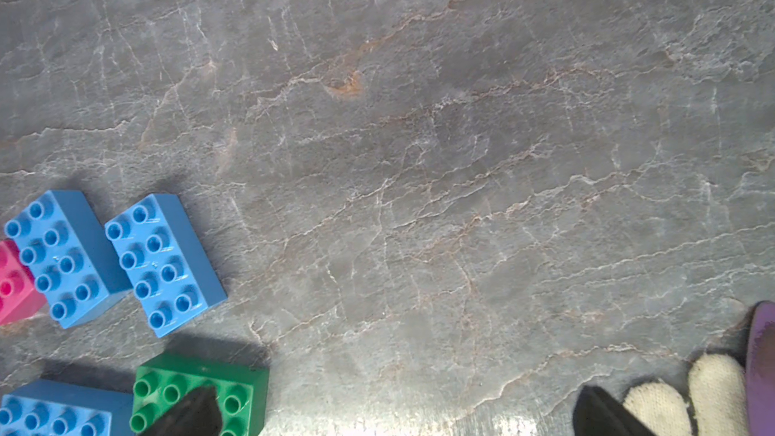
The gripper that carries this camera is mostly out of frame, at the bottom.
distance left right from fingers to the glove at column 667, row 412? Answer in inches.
right by 5.3 inches
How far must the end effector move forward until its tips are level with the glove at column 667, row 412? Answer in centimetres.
6.1 centimetres
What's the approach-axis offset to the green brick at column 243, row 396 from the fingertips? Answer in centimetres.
6.4 centimetres
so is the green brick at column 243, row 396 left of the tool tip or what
yes
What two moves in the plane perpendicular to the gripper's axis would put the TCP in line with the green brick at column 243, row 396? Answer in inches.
left by 3.0 inches, down by 3.1 inches
